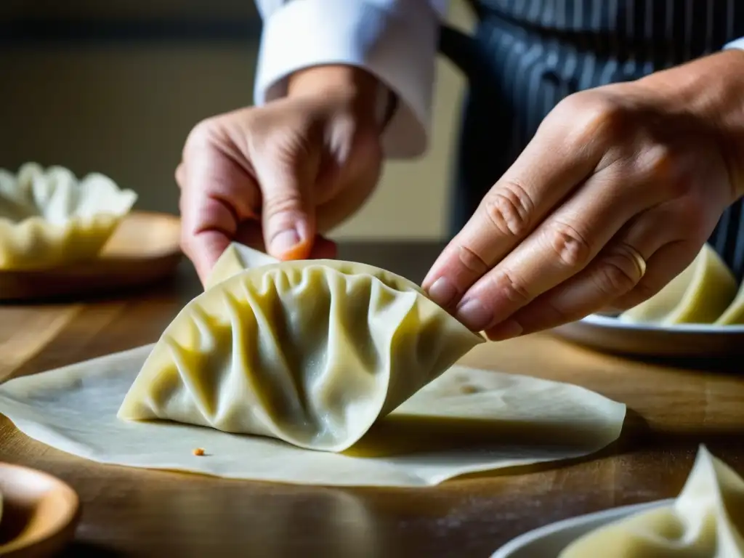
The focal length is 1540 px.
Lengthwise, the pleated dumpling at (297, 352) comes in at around 12 cm.
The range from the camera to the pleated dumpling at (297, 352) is 54 cm.
